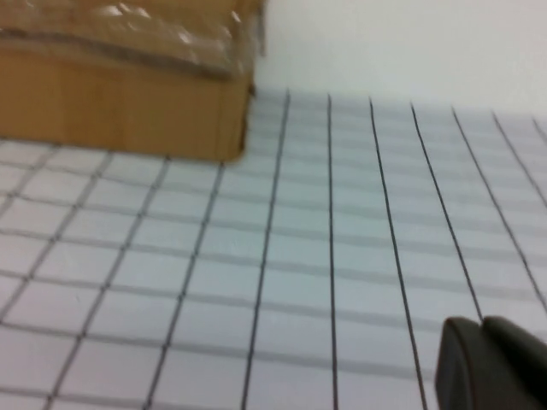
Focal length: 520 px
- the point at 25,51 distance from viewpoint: 39.1 centimeters.
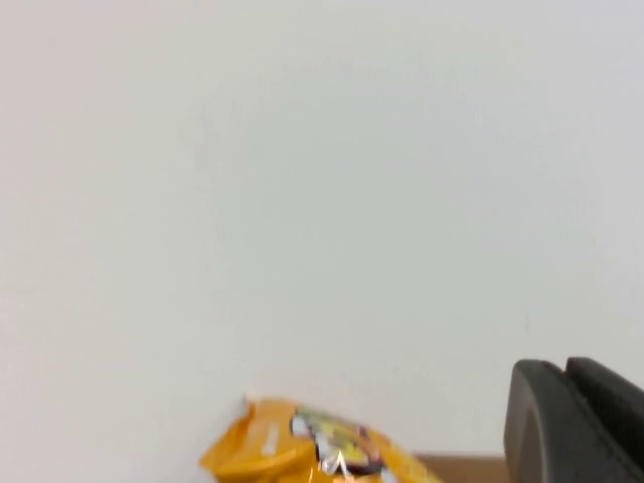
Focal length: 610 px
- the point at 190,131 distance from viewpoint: 50.7 centimeters.
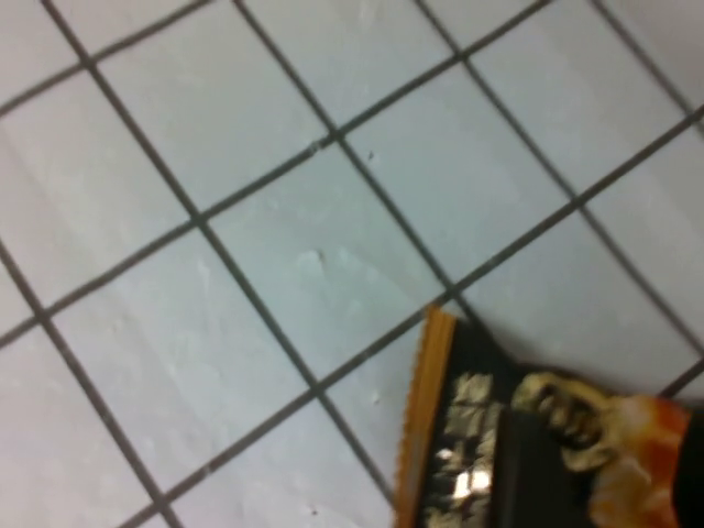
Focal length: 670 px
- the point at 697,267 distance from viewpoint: 16.9 centimeters.
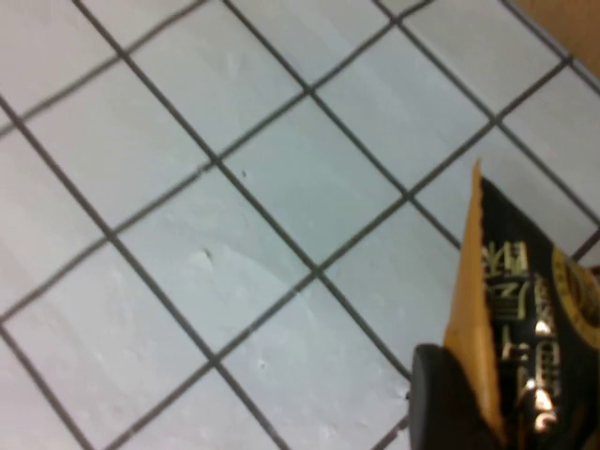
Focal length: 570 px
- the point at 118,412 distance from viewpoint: 15.9 centimeters.
